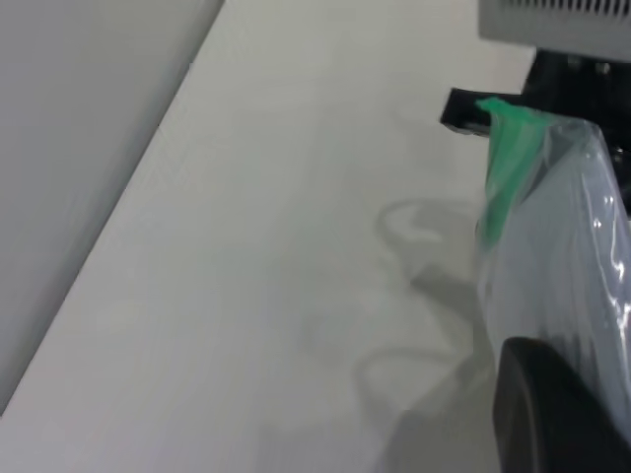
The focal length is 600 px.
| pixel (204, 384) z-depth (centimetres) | 33.5 |
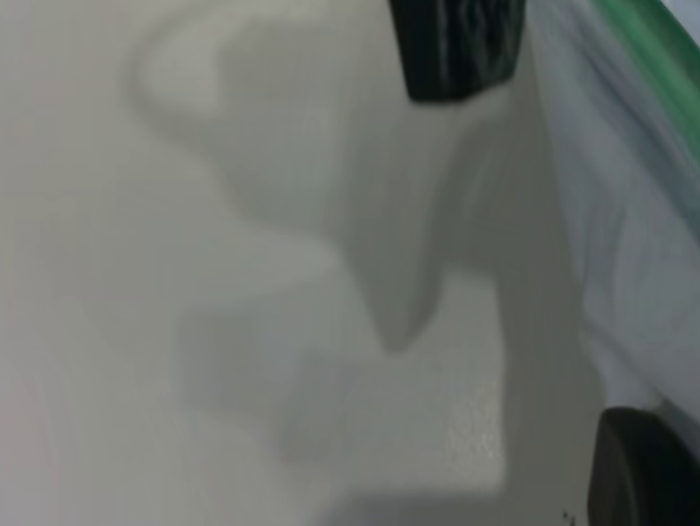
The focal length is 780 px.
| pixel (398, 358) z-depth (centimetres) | 21.7 |
